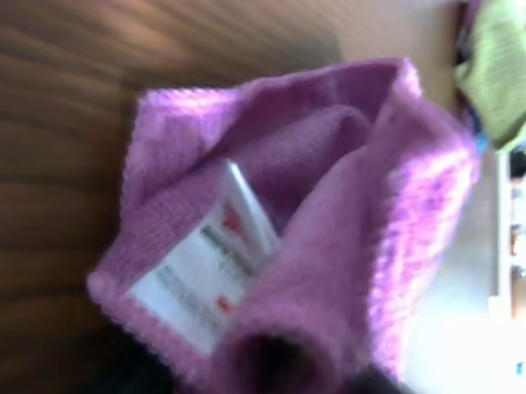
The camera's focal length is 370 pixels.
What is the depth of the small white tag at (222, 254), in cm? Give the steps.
True size: about 3.3 cm
Opposite edges: (167, 324), (260, 207)
Size in the image = sqrt((260 - 167)^2 + (324 - 207)^2) = 149 px
Depth = focal length * true size / size in the image = 370 * 3.3 / 149 = 8.2 cm
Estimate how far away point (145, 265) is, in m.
0.079
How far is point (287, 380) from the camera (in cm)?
6.7
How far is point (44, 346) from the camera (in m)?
0.075
